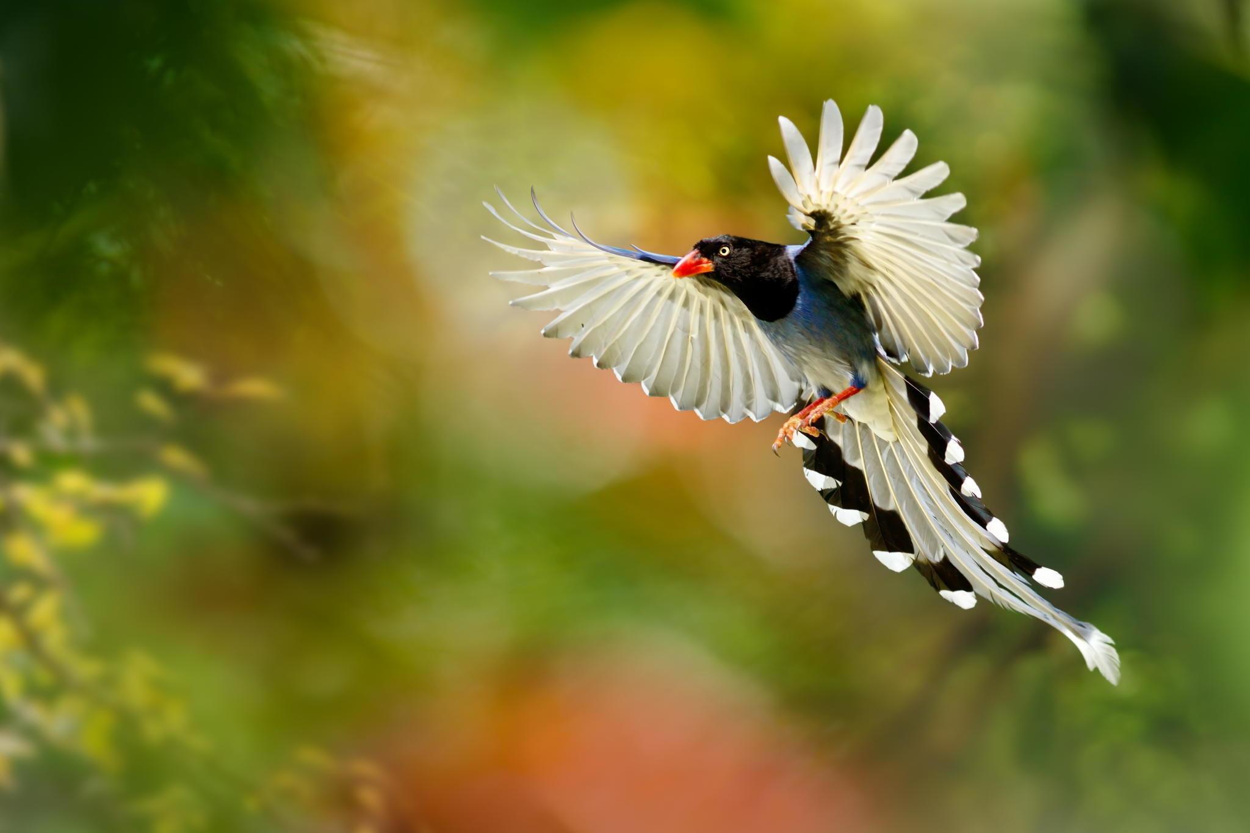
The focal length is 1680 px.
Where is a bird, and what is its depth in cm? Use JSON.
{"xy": [818, 350], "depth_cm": 117.9}
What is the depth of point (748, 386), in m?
1.231
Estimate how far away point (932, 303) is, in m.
1.117
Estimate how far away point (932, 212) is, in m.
1.045
